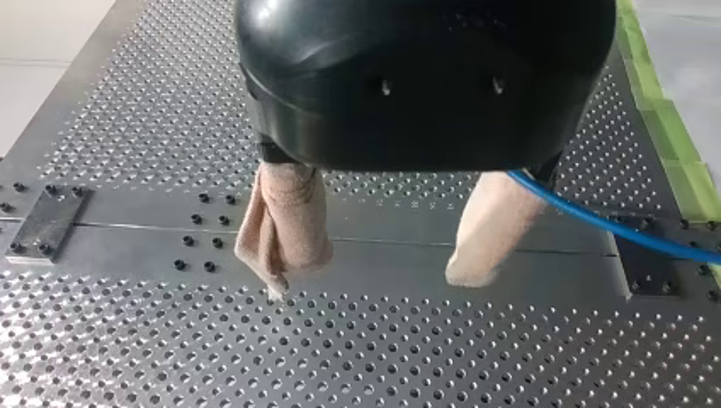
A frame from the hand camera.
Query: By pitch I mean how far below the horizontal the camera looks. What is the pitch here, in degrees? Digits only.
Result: 49
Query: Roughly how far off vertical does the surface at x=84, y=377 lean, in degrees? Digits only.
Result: 90
